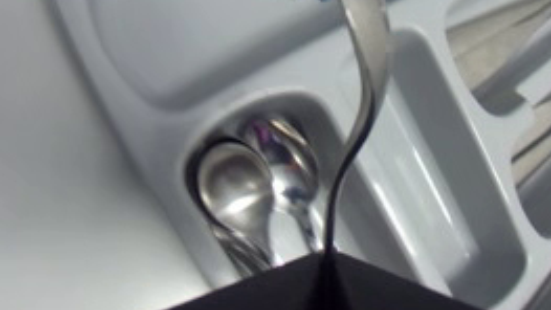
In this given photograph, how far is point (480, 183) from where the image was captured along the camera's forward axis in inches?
7.59

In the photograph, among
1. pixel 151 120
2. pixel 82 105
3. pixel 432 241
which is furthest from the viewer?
pixel 432 241

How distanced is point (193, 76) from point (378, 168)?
0.08 meters

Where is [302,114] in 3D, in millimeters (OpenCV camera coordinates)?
(10, -15, 178)

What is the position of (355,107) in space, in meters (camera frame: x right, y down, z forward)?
(0.029, -0.017, 0.172)

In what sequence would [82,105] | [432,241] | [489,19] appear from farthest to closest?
1. [489,19]
2. [432,241]
3. [82,105]

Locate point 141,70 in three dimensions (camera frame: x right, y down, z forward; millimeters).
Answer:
(-55, -34, 188)

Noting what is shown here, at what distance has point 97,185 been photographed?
0.595 ft

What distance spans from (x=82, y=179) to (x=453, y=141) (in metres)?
0.15

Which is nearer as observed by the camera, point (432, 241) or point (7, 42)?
point (7, 42)

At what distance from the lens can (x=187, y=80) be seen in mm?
193

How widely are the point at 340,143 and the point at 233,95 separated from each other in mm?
43

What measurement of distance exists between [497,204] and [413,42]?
3.11 inches

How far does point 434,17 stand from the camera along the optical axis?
17.8 centimetres

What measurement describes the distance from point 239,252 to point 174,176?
0.04 meters

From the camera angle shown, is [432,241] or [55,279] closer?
[55,279]

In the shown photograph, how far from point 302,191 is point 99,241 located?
0.277 ft

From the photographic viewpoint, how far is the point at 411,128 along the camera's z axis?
20.7cm

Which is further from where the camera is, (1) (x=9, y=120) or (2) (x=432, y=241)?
(2) (x=432, y=241)

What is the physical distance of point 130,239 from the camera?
18.4 cm

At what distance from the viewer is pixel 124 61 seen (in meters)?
0.19

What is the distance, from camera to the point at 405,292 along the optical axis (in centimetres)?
6.9

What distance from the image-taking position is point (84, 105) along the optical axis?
0.595 ft
